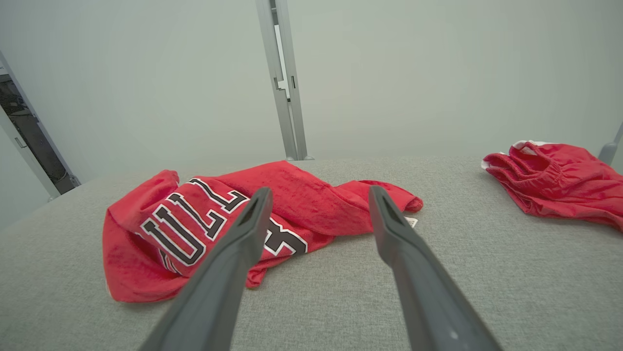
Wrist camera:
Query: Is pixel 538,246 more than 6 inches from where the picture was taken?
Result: yes
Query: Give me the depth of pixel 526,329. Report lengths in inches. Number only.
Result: 6.9
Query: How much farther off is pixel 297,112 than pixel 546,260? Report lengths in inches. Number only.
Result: 21.3
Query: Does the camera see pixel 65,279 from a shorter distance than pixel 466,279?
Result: no
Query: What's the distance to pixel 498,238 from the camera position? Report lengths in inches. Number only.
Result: 10.0
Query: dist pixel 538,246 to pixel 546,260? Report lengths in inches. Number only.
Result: 0.7
